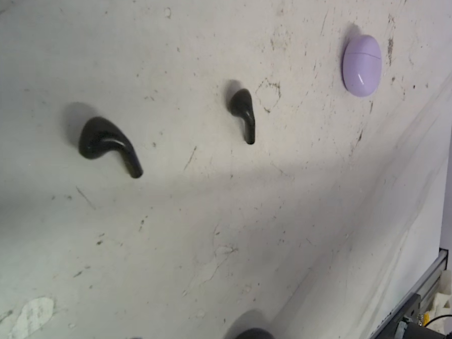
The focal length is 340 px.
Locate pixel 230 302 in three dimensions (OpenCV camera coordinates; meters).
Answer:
(0.004, 0.079, 0.222)

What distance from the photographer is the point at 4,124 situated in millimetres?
130

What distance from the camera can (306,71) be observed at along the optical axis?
0.250 m

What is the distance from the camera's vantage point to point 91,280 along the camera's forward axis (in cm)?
15.8

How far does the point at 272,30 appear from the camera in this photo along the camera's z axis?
21.9 cm

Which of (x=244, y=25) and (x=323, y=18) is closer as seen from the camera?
(x=244, y=25)

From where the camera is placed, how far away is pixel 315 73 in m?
0.259

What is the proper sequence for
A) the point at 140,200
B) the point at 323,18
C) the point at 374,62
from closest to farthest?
the point at 140,200 < the point at 323,18 < the point at 374,62

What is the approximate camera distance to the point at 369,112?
0.335 meters

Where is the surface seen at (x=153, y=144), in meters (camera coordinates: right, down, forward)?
(-0.033, -0.012, 0.171)

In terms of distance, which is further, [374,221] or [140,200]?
[374,221]

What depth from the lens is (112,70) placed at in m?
0.153

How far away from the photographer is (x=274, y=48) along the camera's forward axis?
0.222m

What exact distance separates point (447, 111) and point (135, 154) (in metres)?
0.606

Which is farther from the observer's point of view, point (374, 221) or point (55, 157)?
point (374, 221)

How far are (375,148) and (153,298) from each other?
0.278 metres

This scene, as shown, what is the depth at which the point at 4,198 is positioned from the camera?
133 mm

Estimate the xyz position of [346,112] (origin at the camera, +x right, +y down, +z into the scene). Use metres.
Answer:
(0.112, -0.049, 0.302)

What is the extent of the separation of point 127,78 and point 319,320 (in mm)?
262

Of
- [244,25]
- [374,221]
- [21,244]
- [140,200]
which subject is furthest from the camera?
[374,221]

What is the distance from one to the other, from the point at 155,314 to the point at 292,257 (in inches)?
4.75

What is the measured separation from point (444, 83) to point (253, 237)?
486 mm
